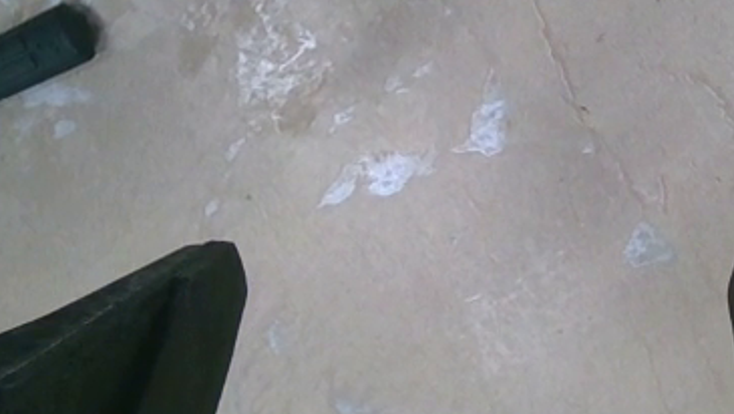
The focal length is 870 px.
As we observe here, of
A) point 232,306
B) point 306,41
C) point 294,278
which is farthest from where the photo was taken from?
point 294,278

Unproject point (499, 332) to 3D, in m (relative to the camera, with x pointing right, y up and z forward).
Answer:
(0.048, -0.045, 0.312)

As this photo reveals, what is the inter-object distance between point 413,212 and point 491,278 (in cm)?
3.7

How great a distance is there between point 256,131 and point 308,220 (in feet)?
0.11

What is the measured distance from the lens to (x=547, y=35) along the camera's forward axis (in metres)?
0.27

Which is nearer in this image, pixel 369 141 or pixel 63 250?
pixel 369 141

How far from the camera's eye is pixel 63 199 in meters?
0.31

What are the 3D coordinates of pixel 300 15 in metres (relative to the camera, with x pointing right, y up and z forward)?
(-0.020, 0.061, 0.277)

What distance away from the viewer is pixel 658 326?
0.30 meters

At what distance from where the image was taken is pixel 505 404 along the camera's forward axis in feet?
1.06

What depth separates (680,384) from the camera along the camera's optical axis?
312mm

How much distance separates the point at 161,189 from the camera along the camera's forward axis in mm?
307

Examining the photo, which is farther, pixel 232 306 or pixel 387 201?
pixel 387 201

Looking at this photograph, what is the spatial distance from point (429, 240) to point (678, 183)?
8.7 cm

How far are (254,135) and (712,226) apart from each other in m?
0.16

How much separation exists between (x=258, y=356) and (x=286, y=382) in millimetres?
14

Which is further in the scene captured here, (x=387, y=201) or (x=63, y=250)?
(x=63, y=250)

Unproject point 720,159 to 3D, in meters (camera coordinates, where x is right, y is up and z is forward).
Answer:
(0.119, 0.015, 0.277)

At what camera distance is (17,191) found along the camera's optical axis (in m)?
0.31

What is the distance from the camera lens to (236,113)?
0.29 m

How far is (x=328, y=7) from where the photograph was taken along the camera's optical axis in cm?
27.5

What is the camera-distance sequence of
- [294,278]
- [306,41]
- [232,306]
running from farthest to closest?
1. [294,278]
2. [306,41]
3. [232,306]

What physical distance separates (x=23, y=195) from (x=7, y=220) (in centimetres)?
1.1
